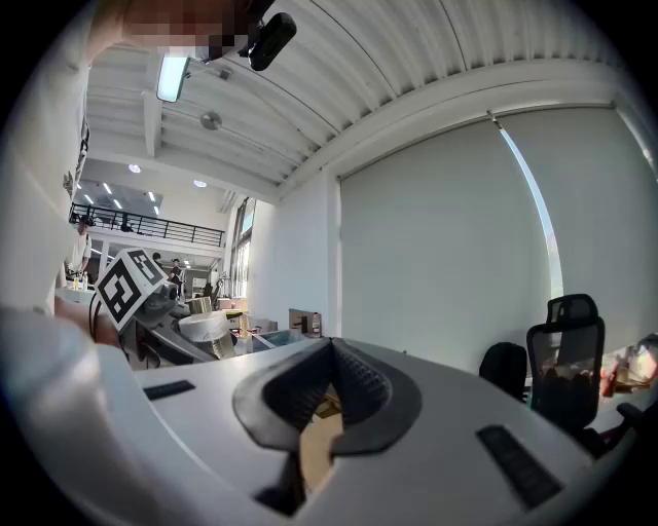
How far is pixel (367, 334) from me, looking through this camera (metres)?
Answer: 1.39m
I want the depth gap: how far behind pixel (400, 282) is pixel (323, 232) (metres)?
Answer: 0.48m
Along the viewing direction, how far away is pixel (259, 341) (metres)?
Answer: 1.30m
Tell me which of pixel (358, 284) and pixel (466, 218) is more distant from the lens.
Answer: pixel (358, 284)
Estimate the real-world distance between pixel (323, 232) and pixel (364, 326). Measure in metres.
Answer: 1.08m
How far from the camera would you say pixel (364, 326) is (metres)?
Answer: 1.43m
